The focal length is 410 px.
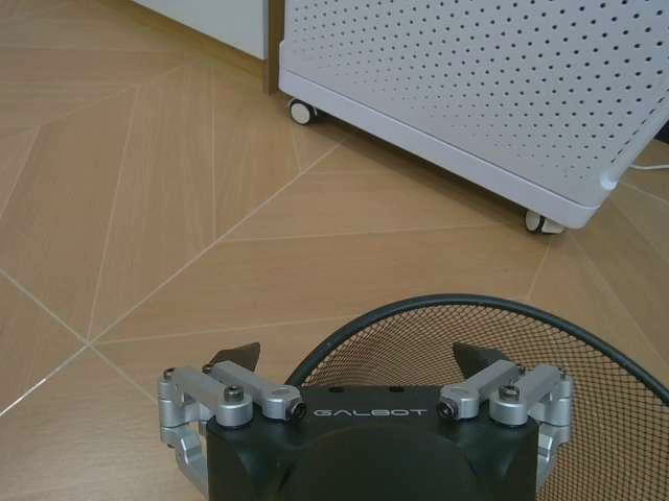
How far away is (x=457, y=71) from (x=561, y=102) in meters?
0.14

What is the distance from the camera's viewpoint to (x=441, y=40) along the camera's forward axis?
0.54 m

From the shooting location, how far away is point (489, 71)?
53.3 centimetres

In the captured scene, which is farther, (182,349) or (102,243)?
(102,243)

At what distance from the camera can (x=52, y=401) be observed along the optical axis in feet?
1.39

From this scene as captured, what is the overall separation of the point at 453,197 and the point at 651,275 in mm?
331

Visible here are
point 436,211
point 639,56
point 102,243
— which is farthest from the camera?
point 436,211

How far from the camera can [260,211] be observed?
0.63 metres

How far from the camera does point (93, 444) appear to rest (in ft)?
1.32

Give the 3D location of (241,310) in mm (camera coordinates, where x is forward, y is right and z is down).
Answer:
(519, -119, 69)

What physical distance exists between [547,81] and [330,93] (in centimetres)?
33.4

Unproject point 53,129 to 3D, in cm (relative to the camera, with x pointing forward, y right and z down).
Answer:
(69.6, -48.2, -21.4)

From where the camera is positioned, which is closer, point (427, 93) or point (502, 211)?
point (427, 93)

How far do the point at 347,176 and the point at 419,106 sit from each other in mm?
165

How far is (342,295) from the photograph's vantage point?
55.1cm

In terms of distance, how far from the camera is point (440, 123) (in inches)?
24.24

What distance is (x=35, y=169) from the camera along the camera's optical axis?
0.63 meters

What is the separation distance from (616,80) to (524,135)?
11.8 centimetres

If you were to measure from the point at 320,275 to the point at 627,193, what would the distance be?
2.061 feet

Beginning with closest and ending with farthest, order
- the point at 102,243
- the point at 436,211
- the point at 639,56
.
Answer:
1. the point at 639,56
2. the point at 102,243
3. the point at 436,211

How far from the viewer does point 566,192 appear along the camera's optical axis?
22.60 inches

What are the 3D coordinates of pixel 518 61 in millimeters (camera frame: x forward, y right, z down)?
(506, 225, -241)
